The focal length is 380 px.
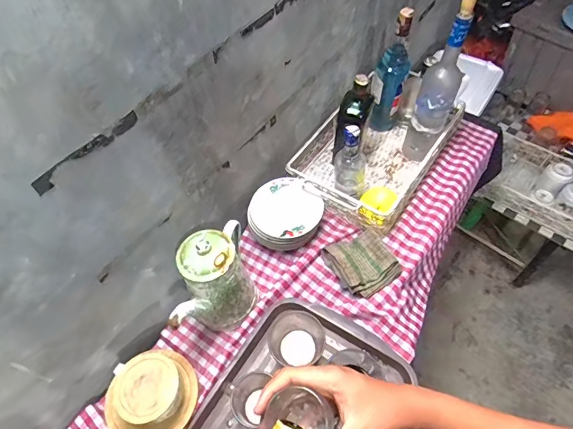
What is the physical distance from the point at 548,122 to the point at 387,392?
146.7 centimetres

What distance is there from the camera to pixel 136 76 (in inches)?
18.31

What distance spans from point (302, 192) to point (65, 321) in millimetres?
483

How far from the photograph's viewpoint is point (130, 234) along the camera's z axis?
0.583m

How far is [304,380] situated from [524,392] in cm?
136.3

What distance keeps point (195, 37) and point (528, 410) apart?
1.537 m

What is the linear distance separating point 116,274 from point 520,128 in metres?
1.497

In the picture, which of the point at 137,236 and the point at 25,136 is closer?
the point at 25,136

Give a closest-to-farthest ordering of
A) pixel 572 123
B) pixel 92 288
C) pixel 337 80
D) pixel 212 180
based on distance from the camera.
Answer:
pixel 92 288, pixel 212 180, pixel 337 80, pixel 572 123

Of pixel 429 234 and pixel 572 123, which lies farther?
pixel 572 123

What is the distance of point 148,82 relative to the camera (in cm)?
48.4

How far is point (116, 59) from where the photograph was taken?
1.423 ft

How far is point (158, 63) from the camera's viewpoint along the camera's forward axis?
0.484m

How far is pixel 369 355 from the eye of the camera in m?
0.697

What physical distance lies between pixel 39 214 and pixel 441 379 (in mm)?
1350

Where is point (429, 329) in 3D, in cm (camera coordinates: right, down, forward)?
(54.9, 44.2, 146.5)

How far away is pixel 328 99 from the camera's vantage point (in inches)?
36.78

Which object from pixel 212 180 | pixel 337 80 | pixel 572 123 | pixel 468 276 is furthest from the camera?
pixel 468 276

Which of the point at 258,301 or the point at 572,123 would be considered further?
the point at 572,123

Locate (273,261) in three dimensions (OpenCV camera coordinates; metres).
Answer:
(-0.027, 0.101, 0.819)

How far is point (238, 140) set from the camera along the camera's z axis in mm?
697

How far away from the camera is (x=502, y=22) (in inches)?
57.23

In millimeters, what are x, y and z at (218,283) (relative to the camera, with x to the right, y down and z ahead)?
(-113, 115, 634)
